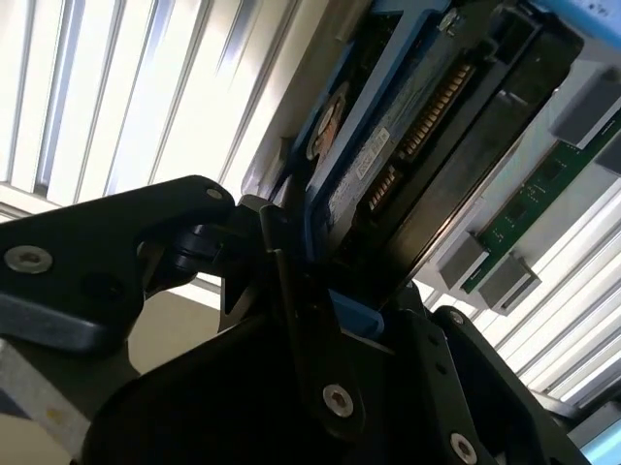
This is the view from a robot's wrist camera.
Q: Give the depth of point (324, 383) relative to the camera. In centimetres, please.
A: 6.5 centimetres
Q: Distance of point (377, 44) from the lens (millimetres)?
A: 147 millimetres
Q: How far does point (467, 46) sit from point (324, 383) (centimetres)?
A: 7.9 centimetres
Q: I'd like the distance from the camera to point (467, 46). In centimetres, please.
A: 8.6 centimetres
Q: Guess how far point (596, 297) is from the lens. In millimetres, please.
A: 297 millimetres
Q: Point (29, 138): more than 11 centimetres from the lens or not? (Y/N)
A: Y
